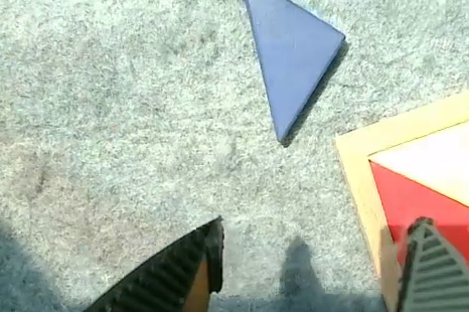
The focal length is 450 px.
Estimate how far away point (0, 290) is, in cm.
21.3
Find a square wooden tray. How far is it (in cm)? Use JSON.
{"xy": [357, 170], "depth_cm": 18.6}
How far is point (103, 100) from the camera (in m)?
0.195
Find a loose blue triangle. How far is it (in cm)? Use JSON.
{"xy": [292, 48], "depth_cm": 17.8}
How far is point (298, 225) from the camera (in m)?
0.201
